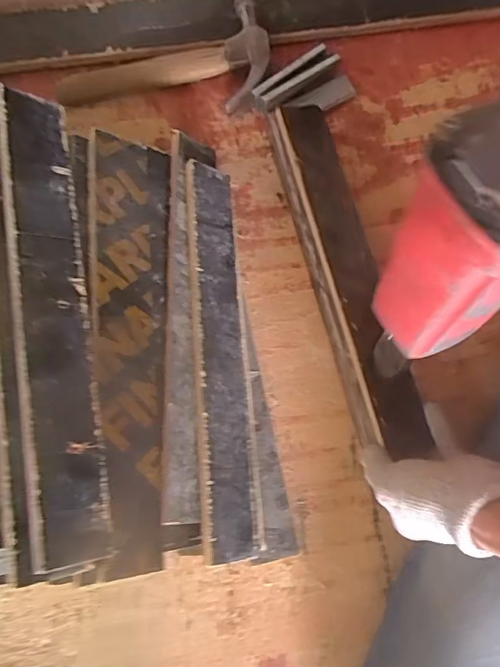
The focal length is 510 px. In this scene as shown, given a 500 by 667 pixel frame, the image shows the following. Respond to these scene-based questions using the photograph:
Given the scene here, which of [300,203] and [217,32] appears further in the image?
[217,32]

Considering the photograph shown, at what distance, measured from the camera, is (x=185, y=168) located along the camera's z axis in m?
0.51

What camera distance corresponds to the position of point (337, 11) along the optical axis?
630 mm

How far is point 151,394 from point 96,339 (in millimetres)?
61

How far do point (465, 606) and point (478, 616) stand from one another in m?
0.01

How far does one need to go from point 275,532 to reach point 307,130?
40.1 cm

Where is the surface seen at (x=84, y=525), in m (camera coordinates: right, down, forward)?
(-0.112, 0.135, 0.361)

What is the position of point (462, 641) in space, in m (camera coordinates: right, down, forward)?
(0.167, 0.243, 0.365)

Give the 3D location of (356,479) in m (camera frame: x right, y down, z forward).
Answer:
(0.107, 0.145, 0.481)

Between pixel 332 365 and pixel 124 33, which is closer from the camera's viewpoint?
pixel 332 365

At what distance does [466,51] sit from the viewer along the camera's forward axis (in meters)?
0.61

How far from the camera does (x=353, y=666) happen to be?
0.44 meters

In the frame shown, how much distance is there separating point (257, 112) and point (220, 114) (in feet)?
0.14

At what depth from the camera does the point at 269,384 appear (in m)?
0.52

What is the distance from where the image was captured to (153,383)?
437mm

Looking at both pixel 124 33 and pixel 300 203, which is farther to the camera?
pixel 124 33

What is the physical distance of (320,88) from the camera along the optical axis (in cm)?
59.4

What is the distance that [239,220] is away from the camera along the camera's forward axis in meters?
0.57

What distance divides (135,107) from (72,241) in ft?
0.84

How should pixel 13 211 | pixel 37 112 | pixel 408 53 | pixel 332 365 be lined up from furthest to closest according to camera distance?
pixel 408 53 > pixel 332 365 > pixel 37 112 > pixel 13 211

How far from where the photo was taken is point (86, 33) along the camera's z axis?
0.63 metres

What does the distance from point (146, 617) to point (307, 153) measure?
46.9 centimetres

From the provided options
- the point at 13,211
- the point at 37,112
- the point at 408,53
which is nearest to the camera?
the point at 13,211
